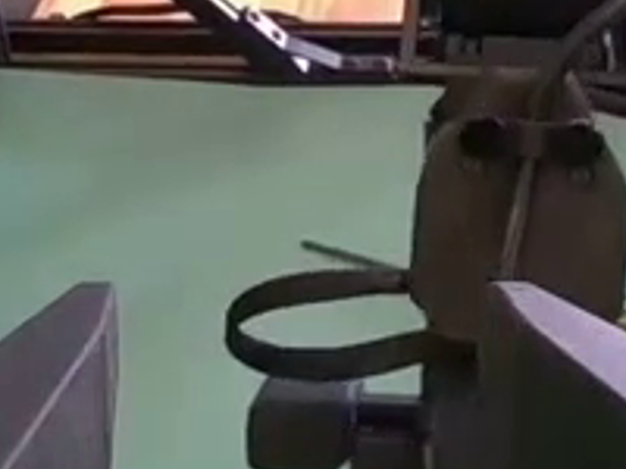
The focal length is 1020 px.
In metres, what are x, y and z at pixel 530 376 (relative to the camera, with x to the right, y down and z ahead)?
(0.020, 0.013, 0.097)

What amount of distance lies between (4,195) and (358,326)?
264 millimetres

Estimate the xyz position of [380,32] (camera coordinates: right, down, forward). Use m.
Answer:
(0.051, -0.157, 0.788)

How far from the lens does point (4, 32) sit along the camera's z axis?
78.0 cm

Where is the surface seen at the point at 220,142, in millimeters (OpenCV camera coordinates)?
(-66, -65, 706)

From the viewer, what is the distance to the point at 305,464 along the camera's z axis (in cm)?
38.6

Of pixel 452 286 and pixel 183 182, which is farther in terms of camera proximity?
pixel 183 182

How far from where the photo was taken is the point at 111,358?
0.327 feet

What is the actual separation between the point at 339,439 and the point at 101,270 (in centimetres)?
27.5

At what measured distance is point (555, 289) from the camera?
279mm

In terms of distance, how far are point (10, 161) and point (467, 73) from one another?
46.3 centimetres

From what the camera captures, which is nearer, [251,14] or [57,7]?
[251,14]

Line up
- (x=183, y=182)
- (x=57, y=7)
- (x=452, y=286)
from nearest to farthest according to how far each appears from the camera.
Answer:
(x=452, y=286) → (x=183, y=182) → (x=57, y=7)

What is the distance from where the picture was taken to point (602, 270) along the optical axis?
277 mm

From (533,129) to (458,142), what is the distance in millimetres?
20

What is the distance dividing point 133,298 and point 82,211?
0.301 feet

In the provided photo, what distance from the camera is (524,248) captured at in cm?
27.8

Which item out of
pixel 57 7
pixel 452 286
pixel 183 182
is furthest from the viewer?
pixel 57 7

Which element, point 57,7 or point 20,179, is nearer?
point 20,179

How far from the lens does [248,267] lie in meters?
0.612

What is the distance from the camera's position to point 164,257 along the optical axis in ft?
2.042

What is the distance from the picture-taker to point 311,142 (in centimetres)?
70.1

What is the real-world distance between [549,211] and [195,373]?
12.41 inches
